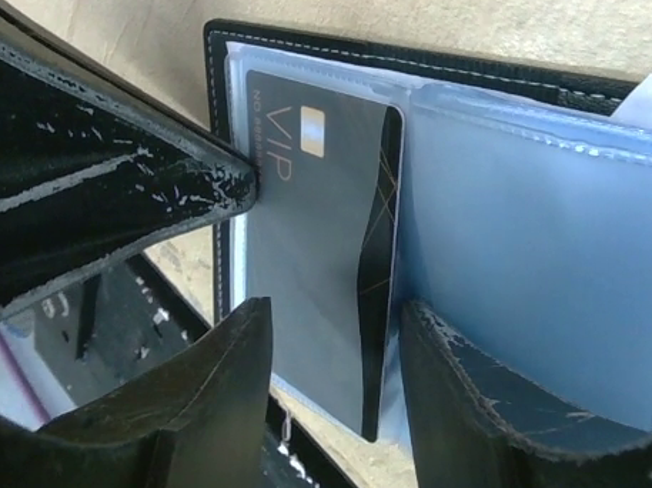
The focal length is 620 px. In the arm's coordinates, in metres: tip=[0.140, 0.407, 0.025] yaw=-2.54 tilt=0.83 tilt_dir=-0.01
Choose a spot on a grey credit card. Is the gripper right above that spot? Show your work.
Grey credit card: at (324, 134)
Where the gripper would land: (348, 308)
Error right in the image ≈ -0.010 m
Error up in the image ≈ 0.042 m
Image right, in the arm's axes = (cos(yaw), sin(yaw)) = (cos(-2.54), sin(-2.54)) = (-0.824, -0.566)
Image up, in the arm's axes = (-sin(yaw), cos(yaw)) = (0.566, -0.824)
Move = error right * image right + error up * image up = -0.010 * (-0.824, -0.566) + 0.042 * (0.566, -0.824) = (0.032, -0.029) m
Goal = tip + move = (0.140, 0.407) + (0.032, -0.029) = (0.172, 0.378) m
Distance to move = sqrt(0.032^2 + (-0.029)^2) = 0.043 m
Lined up (within 0.02 m)? 0.043 >= 0.02, so no
